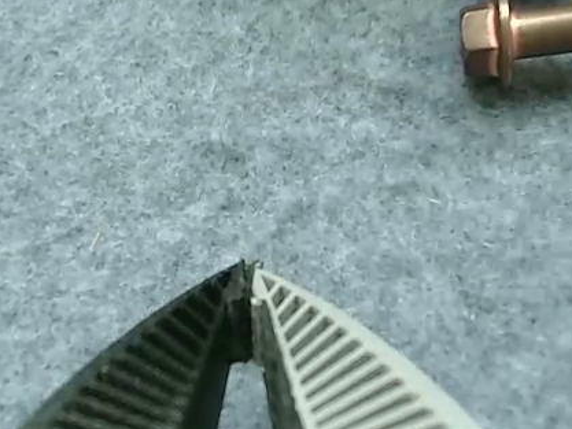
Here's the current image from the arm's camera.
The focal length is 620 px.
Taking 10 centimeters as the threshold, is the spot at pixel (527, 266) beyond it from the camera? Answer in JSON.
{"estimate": true}
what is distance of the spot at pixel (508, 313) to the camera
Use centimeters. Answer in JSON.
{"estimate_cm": 13.2}
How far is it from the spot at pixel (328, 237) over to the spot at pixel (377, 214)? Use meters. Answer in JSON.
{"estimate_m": 0.012}
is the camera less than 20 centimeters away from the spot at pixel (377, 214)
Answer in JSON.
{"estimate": true}
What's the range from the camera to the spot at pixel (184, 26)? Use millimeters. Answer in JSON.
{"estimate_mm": 148}
